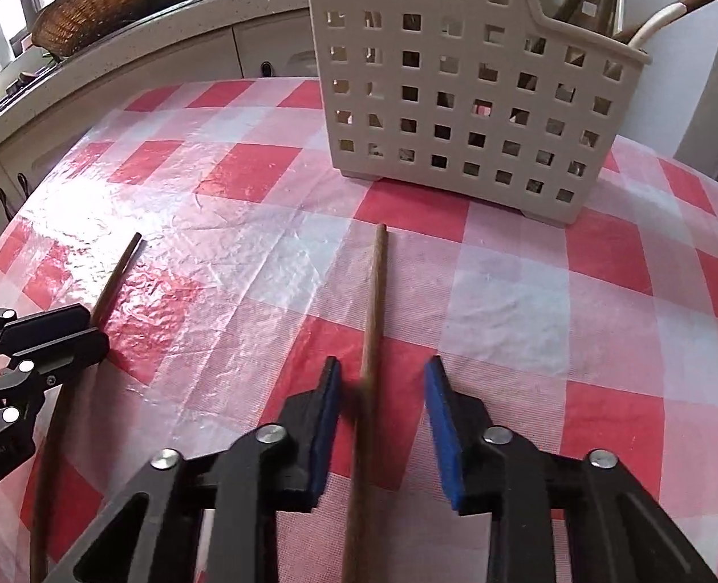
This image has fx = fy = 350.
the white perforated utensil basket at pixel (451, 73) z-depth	124 mm
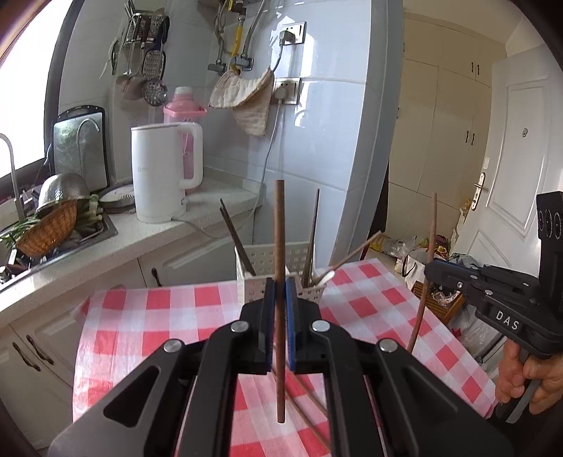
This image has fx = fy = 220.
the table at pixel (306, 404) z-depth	257 mm
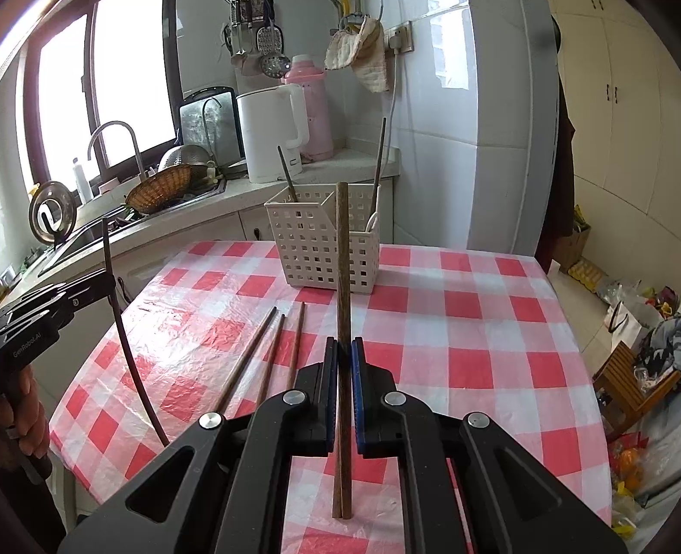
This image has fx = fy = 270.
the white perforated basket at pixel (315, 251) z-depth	375 mm
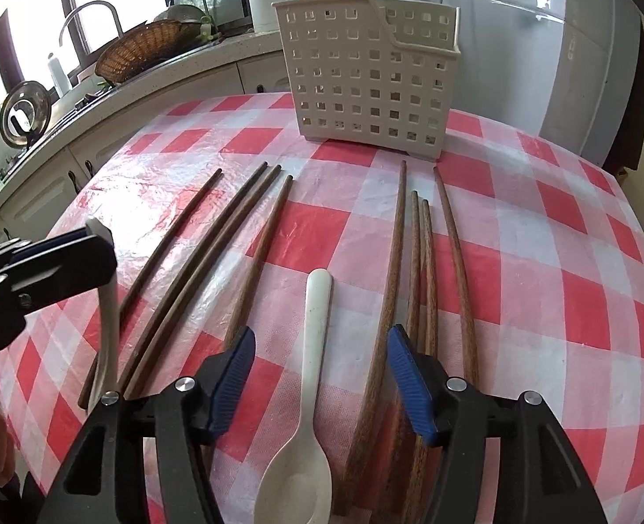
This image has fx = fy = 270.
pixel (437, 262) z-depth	162 mm
